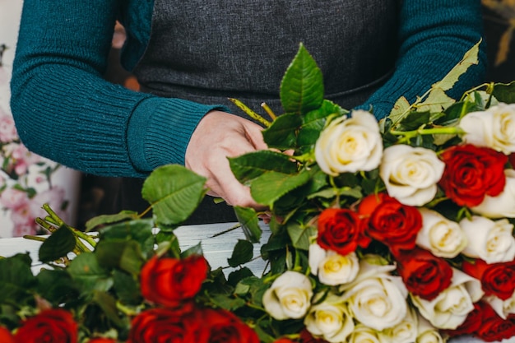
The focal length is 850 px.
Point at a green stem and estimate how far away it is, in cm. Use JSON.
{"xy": [426, 132], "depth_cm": 77.3}
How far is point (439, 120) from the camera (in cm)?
84.0
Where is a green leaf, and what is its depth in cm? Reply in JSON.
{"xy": [302, 84], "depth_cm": 77.3}
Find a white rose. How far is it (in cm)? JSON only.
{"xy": [376, 296], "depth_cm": 74.7}
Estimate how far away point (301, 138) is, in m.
0.806
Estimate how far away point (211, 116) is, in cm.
108.6
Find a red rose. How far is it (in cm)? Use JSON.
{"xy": [472, 173], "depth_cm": 74.6}
